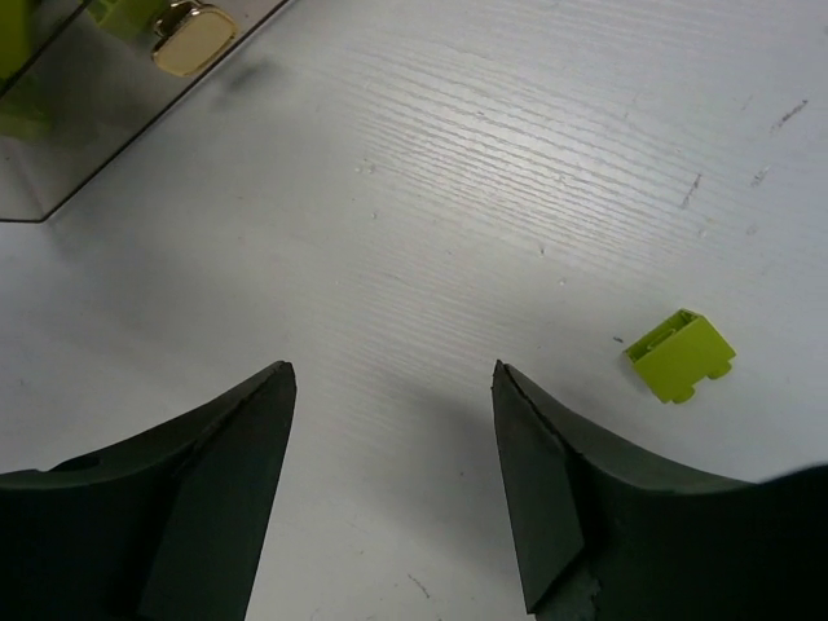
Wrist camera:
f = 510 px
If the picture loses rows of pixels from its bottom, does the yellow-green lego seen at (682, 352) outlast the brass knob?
no
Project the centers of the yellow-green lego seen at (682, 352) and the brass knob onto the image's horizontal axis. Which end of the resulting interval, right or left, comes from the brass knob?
left
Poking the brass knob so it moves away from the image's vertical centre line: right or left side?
right
